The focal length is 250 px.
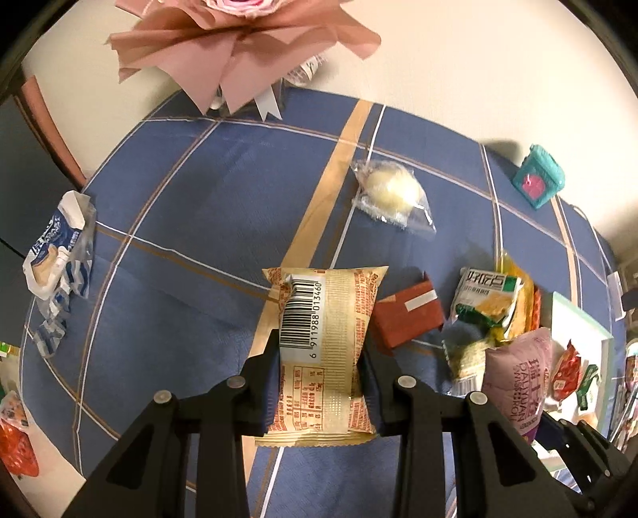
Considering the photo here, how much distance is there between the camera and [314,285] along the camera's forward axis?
0.108m

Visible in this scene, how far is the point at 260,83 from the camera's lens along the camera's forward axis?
19.4 centimetres

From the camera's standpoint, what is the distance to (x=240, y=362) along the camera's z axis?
18.9cm

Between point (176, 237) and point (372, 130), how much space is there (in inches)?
11.80

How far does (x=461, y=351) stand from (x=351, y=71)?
1.440ft

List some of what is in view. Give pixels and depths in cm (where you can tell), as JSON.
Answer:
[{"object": "barcode packet", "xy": [323, 354], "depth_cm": 9.7}, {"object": "blue plaid tablecloth", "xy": [191, 222], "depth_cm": 23.6}, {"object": "torn wrapper", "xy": [55, 259]}]

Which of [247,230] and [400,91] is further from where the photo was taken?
[400,91]

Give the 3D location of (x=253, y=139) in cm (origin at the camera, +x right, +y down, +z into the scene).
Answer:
(-8.8, -18.4, 29.1)

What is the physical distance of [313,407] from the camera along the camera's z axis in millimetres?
93

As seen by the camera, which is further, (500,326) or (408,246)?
(408,246)

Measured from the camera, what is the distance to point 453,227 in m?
0.254

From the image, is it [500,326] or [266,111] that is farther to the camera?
[266,111]

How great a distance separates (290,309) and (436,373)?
0.553 ft

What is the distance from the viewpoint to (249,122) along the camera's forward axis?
307 mm

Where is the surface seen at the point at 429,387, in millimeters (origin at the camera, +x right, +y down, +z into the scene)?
(39, 40, 73)

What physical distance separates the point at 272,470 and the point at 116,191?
1.296 feet

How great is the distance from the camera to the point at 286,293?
111mm

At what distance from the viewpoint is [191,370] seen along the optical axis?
0.182m
